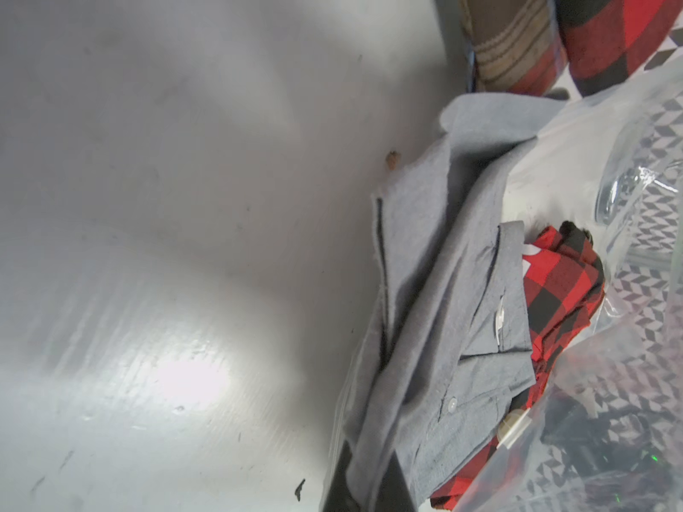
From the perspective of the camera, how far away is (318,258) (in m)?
0.140

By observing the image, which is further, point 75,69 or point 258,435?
point 258,435

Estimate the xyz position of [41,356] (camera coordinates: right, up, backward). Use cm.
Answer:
(-9.0, -2.8, -8.3)

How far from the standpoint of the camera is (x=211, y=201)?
0.102 meters

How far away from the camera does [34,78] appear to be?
0.069 m

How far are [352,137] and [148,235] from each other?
90mm

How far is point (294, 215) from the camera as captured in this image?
0.410 ft

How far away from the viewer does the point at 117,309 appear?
9.3cm

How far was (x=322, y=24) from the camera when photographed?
108mm

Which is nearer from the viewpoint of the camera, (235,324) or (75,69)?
(75,69)

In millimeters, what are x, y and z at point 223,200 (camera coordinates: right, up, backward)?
(-43, 19, -104)

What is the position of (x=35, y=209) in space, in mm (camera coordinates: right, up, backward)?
(-82, 12, -75)

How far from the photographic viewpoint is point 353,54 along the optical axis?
0.119 m

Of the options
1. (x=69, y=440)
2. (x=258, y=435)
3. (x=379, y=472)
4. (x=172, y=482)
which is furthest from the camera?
(x=258, y=435)

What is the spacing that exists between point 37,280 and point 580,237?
0.407m

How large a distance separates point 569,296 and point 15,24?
1.265ft

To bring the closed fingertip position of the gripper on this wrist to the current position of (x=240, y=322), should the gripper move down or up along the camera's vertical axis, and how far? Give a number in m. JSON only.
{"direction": "up", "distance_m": 0.025}

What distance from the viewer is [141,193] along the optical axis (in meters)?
0.088

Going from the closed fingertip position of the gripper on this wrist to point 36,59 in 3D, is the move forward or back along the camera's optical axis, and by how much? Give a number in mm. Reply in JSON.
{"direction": "back", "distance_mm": 26}

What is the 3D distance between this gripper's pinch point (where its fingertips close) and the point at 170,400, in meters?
0.069

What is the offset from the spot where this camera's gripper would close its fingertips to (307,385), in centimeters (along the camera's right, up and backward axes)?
(-1.7, -1.6, -6.7)

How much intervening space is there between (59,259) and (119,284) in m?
0.016

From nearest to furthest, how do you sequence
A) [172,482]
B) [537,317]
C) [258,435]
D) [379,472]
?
[379,472] → [172,482] → [258,435] → [537,317]

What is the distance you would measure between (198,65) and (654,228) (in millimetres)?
868

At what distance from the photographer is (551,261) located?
0.906 ft

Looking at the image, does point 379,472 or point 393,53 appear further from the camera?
point 393,53
